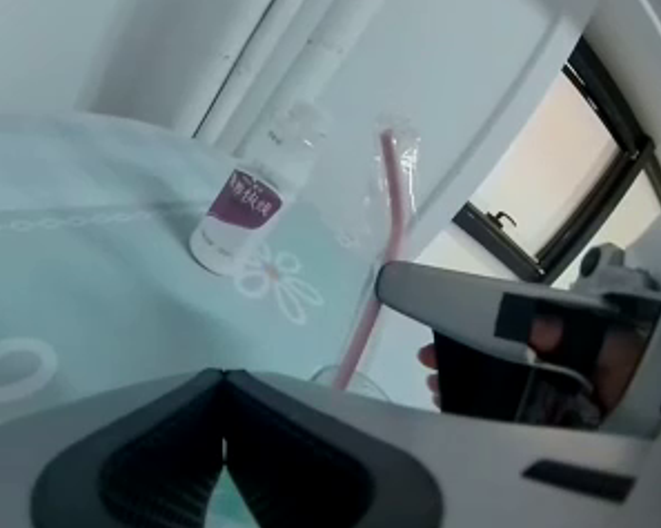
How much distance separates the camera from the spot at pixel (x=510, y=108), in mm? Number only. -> 954
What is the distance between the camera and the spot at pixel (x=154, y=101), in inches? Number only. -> 28.8
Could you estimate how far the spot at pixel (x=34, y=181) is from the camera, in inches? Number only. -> 8.9
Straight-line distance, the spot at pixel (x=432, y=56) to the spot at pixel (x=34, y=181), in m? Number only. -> 0.966
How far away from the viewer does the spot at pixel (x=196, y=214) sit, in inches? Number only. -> 15.4
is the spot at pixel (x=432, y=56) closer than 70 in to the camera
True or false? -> true
